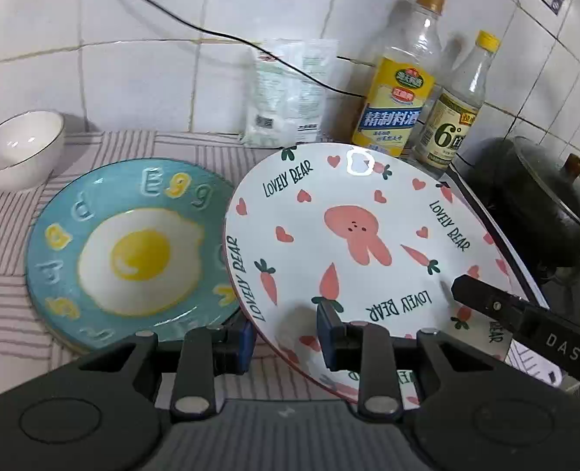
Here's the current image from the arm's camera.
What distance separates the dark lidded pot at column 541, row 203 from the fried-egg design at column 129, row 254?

Straight line: 54.7 cm.

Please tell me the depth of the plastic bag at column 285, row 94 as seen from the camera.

Its depth is about 35.3 cm.

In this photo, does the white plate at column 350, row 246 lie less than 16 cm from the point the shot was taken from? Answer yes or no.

No.

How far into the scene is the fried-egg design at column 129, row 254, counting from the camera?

24.7 cm from the camera.

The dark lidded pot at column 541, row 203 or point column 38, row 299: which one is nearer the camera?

Point column 38, row 299 is closer to the camera.

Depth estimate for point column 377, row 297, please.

I'd say 19.3 cm.

